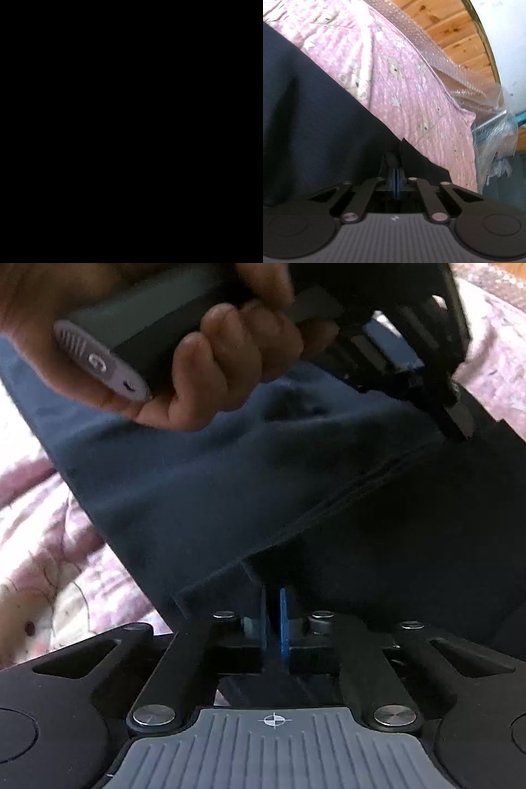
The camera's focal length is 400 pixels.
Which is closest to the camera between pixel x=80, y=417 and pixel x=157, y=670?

Pixel x=157, y=670

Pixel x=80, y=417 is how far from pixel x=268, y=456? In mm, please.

~126 millimetres

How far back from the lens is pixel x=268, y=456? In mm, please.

~239 millimetres

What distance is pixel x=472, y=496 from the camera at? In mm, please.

~227 millimetres

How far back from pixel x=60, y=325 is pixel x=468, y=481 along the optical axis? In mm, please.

~117 millimetres

